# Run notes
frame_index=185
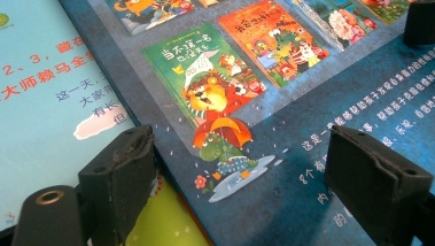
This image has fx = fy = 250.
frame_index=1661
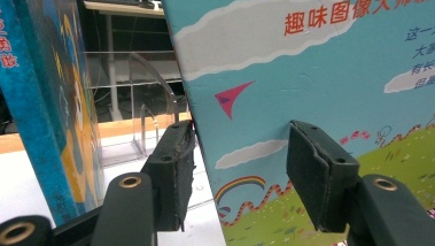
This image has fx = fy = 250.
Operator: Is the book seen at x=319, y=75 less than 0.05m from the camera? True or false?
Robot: False.
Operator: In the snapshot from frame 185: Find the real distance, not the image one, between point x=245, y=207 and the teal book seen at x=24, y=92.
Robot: That's roughly 0.127m.
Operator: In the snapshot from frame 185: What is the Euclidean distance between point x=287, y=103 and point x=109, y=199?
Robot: About 0.093m.
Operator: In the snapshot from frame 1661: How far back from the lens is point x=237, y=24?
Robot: About 0.082m from the camera.
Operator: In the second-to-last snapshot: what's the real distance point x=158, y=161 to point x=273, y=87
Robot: I'd say 0.069m.
